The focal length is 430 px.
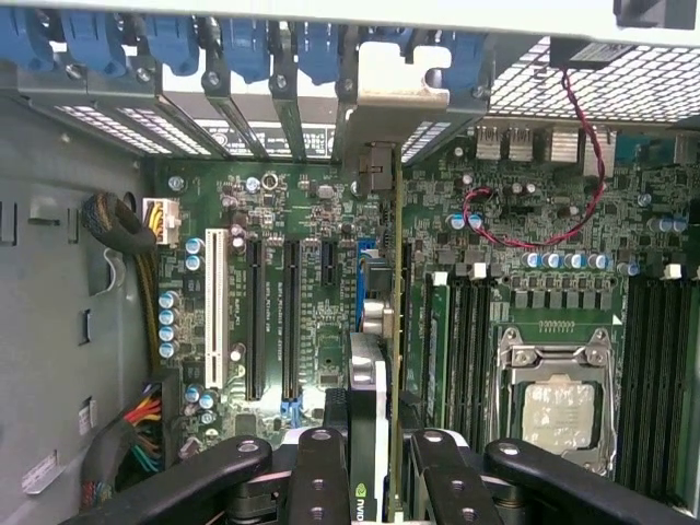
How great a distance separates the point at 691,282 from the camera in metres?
0.248

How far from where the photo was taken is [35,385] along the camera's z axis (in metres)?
0.151

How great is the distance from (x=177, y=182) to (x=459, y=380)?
0.642 feet

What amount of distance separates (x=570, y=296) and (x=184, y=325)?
0.222 metres

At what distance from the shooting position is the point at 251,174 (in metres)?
0.239

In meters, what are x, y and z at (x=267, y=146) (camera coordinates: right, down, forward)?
(-0.039, -0.058, 0.204)

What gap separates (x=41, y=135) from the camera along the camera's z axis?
14.9 centimetres

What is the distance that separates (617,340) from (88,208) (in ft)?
0.952

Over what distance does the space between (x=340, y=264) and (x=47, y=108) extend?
149 millimetres

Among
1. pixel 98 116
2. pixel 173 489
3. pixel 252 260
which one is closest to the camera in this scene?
pixel 173 489

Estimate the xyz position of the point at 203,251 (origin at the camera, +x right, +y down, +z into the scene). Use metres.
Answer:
(-0.080, -0.009, 0.237)

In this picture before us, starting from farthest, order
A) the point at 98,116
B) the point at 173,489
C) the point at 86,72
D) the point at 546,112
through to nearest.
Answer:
the point at 546,112 → the point at 98,116 → the point at 86,72 → the point at 173,489

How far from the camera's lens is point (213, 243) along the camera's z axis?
0.745 feet

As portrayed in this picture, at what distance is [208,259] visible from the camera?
0.227m

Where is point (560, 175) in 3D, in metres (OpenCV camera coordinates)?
(0.120, -0.052, 0.244)

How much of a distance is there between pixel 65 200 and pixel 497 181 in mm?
211

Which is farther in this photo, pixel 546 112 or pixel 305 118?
pixel 546 112

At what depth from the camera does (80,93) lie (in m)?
0.128

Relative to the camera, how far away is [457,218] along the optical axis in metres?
0.239

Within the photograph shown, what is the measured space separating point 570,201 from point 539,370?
10.0cm

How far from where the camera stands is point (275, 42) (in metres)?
0.127

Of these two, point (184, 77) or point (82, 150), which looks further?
point (82, 150)
